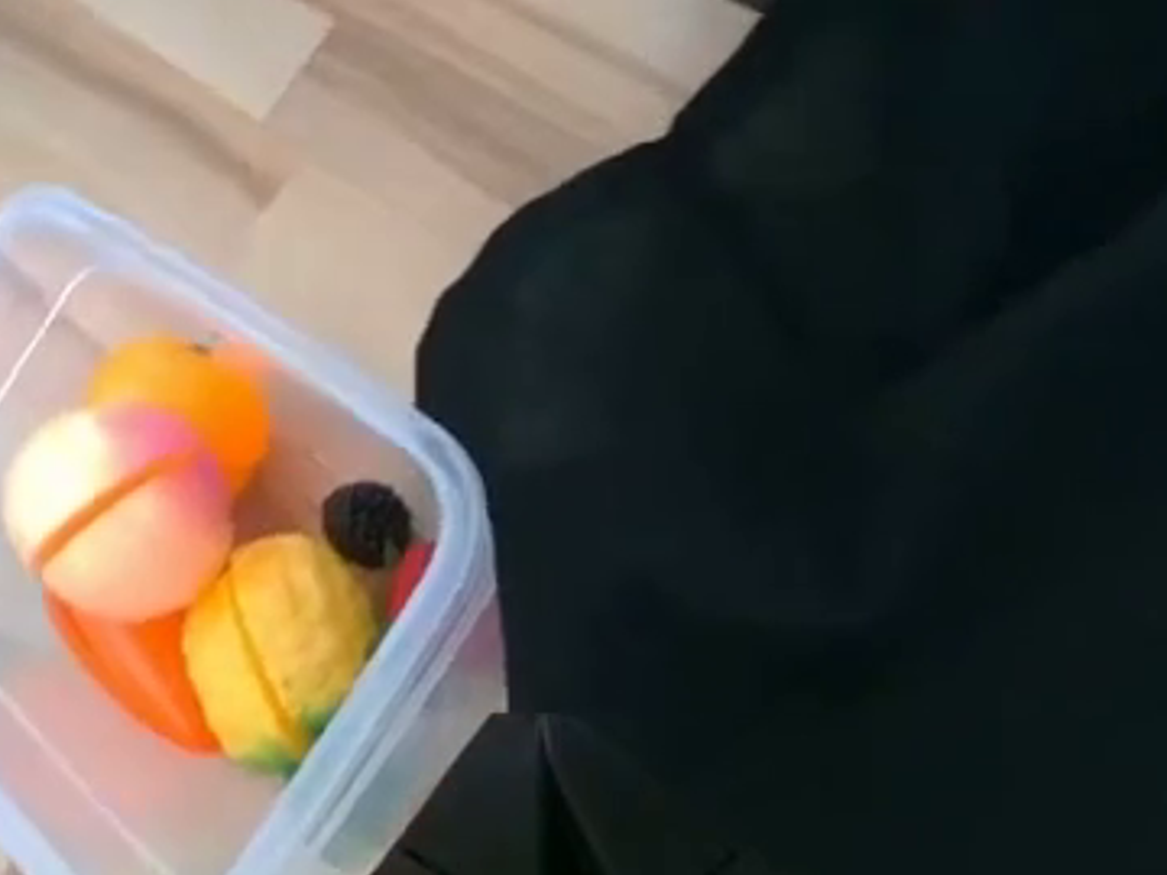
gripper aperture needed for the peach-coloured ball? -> ~5.2 centimetres
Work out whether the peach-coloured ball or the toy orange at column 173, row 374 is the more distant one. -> the toy orange
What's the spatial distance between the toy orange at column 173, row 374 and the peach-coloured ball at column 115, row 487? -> ~6.6 centimetres
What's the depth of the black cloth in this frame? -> ~19.9 centimetres
